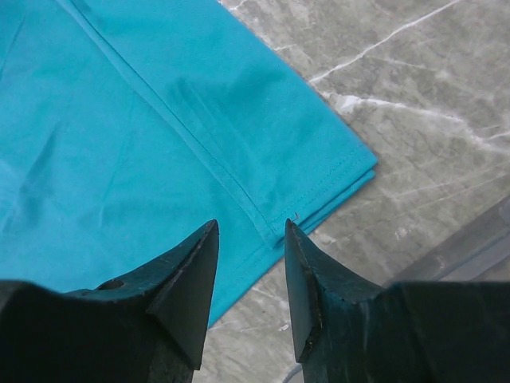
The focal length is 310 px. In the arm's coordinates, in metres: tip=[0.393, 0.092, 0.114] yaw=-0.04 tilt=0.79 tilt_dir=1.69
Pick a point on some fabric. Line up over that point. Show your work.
Fabric: pixel (153, 121)
Going straight down, the gripper lands at: (276, 201)
Error right in the picture ≈ -0.103 m
Error up in the picture ≈ 0.065 m
Picture right, in the arm's axes = (cos(yaw), sin(yaw)) = (cos(-0.04), sin(-0.04)) = (0.999, -0.040)
Picture up, in the arm's axes = (-sin(yaw), cos(yaw)) = (0.040, 0.999)
Move = error right · picture right + error up · picture up = -0.103 · (0.999, -0.040) + 0.065 · (0.040, 0.999) = (-0.100, 0.069) m
Goal = tip + move = (0.393, 0.092) + (-0.100, 0.069) = (0.293, 0.161) m
Length of the move = √((-0.100)² + 0.069²) = 0.121 m
Lined up before the move (within 0.02 m)? 0.121 ≥ 0.02, so no
